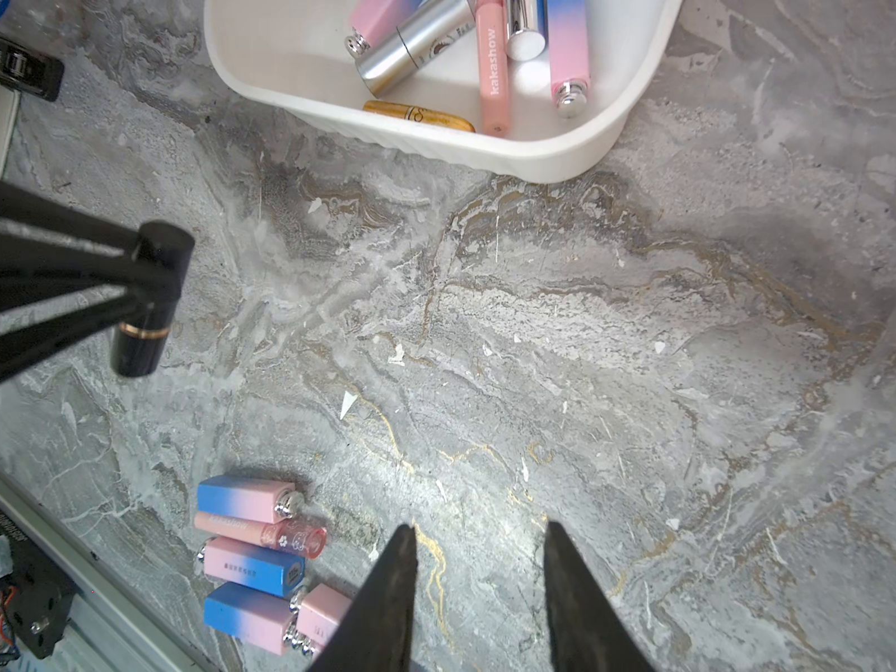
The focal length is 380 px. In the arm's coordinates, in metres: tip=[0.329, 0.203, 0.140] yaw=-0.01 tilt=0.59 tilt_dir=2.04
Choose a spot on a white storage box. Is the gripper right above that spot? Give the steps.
White storage box: pixel (274, 45)
Going straight down, the gripper lands at: (549, 437)
Gap right in the picture ≈ -0.165 m
Gap up in the picture ≈ 0.224 m
Picture right, in the arm's axes = (cos(yaw), sin(yaw)) = (cos(-0.01), sin(-0.01)) = (1.000, -0.010)
Picture up, in the arm's axes = (-sin(yaw), cos(yaw)) = (0.010, 1.000)
Move = gap right × picture right + gap up × picture up = -0.165 × (1.000, -0.010) + 0.224 × (0.010, 1.000) = (-0.163, 0.226) m
Target = tip + move = (0.329, 0.203) + (-0.163, 0.226) = (0.166, 0.429) m
Length of the move = √((-0.163)² + 0.226²) = 0.279 m
Lined up (within 0.02 m)? 0.279 ≥ 0.02, so no
